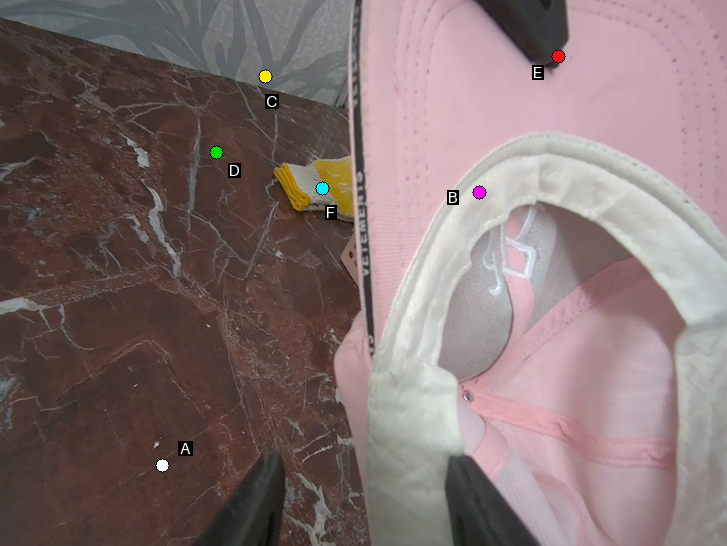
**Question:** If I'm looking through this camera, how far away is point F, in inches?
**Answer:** 19.5 in.

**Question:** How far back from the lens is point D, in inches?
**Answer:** Somewhere near 17.9 in.

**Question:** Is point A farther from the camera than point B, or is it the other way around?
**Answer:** The more distant is point A.

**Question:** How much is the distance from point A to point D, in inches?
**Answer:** Close to 14.3 in.

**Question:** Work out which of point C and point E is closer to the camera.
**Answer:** Going with point E.

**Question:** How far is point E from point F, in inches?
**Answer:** ~15.4 in

